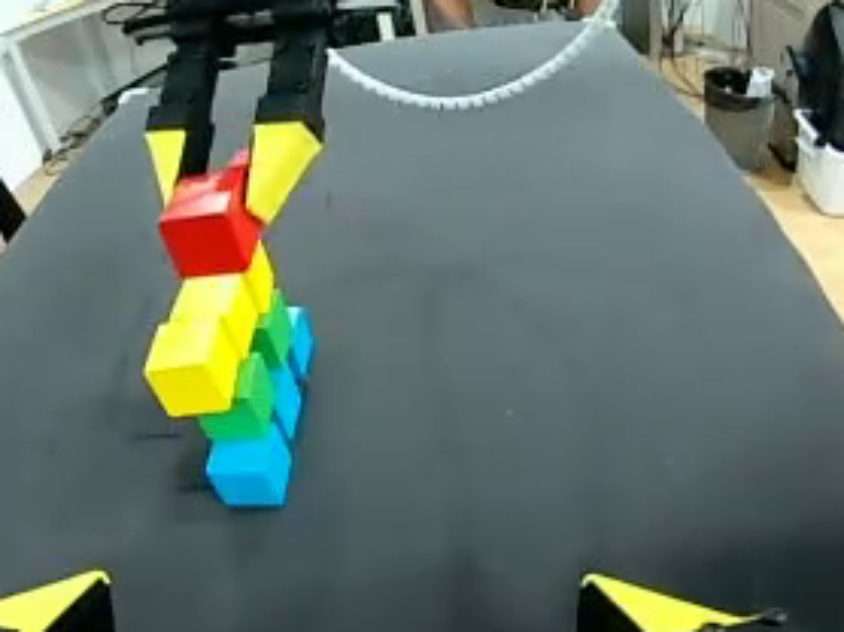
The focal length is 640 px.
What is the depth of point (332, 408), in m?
0.348
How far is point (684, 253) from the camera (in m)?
0.379
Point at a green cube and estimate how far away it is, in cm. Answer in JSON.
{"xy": [247, 420], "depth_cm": 29.2}
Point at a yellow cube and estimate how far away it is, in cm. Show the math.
Position in the image: (195, 366)
Opposite edges: (191, 323), (191, 414)
Size in the image = 414 − 323 = 91 px
Actual size ≈ 4.0 cm
Distance = focal length × actual size ÷ size in the image = 640 × 4.0 ÷ 91 = 28.1 cm
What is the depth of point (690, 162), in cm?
45.5
